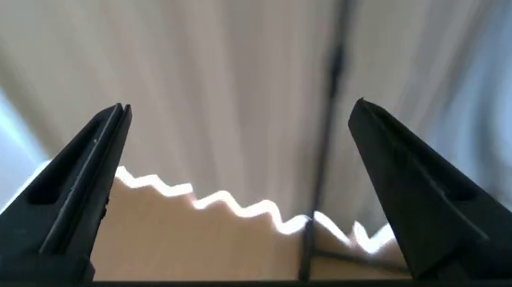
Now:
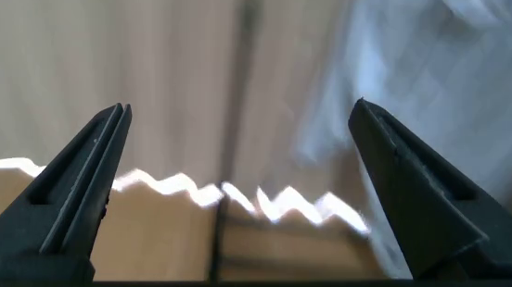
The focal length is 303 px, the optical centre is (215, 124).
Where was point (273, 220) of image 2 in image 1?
[373, 258]
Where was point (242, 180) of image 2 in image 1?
[335, 211]
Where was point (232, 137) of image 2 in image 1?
[320, 169]
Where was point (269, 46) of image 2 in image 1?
[364, 74]
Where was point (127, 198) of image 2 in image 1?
[211, 222]
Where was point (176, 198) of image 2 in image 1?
[261, 224]
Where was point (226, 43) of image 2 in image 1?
[308, 74]
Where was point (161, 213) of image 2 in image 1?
[245, 241]
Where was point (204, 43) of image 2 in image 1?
[281, 75]
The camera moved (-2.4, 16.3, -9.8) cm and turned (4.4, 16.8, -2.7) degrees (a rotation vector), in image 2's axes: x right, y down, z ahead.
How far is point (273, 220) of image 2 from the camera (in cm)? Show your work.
Match in image 1: (373, 258)
Lens distortion: small
Without the rotation = (373, 258) rotated by (-4.4, -16.8, 2.7) degrees = (270, 277)
Shift in y = 277 - 220 = 57 px
Pixels from centre = 277 - 124 = 153 px
Depth = (focal length * move down - pixels from centre * move ahead) / shift = (303 * 16.3 - 153 * (-9.8)) / 57 = (4938.9 - (-1499.4)) / 57 = 6438.3 / 57 = 113.0 cm
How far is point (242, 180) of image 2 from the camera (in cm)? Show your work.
Match in image 1: (335, 211)
Lens distortion: small
Without the rotation = (335, 211) rotated by (-4.4, -16.8, 2.7) degrees = (238, 234)
Shift in y = 234 - 180 = 54 px
Pixels from centre = 234 - 124 = 110 px
Depth = (focal length * move down - pixels from centre * move ahead) / shift = (303 * 16.3 - 110 * (-9.8)) / 54 = (4938.9 - (-1078)) / 54 = 6016.9 / 54 = 111.4 cm
